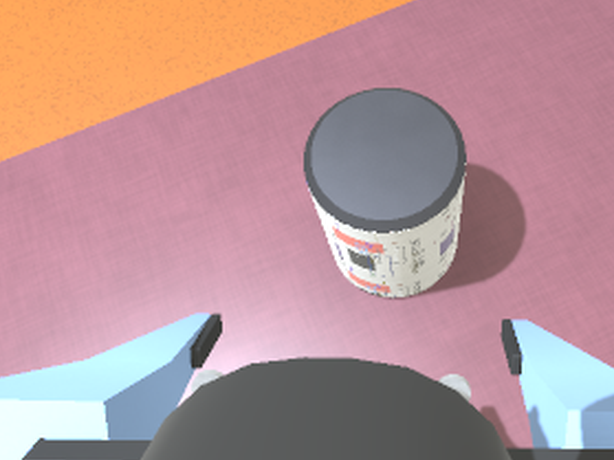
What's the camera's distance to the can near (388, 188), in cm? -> Roughly 29.2 centimeters from the viewpoint.
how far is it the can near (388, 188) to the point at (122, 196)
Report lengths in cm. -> I'd say 20.9 centimeters.
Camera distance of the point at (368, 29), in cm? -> 46.0 centimeters, roughly.
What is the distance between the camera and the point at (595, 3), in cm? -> That's 43.9 centimeters.
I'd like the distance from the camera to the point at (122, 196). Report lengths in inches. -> I'd say 17.3 inches.
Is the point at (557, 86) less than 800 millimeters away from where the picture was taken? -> Yes.
